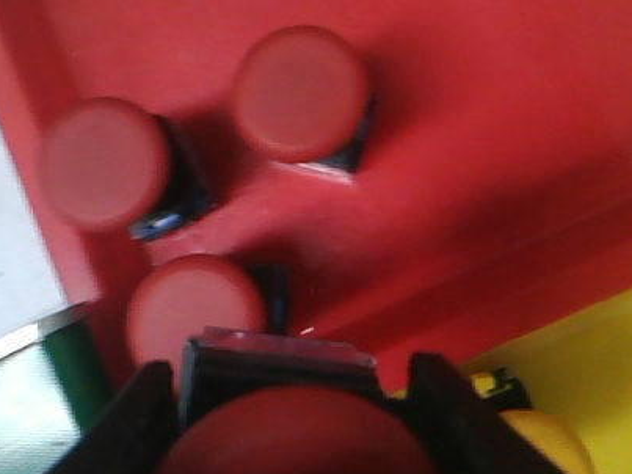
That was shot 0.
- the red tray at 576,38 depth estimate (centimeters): 28.1
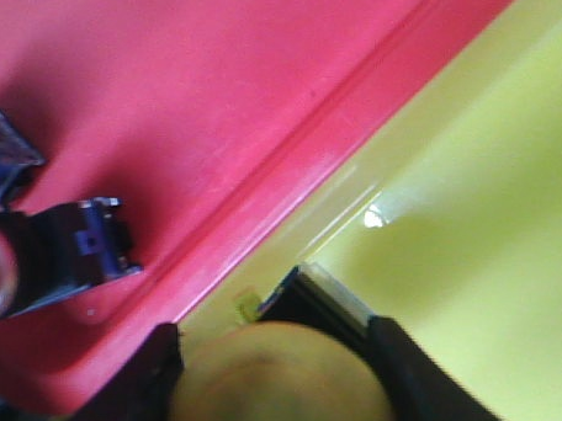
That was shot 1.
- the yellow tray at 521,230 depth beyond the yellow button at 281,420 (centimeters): 10.3
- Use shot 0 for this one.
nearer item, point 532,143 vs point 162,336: point 162,336
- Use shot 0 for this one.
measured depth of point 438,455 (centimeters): 9.5
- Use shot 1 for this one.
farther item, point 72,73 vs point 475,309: point 72,73
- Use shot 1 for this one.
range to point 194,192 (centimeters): 21.8
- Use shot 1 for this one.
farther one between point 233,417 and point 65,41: point 65,41
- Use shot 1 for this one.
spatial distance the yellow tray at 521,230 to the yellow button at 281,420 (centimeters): 13.0
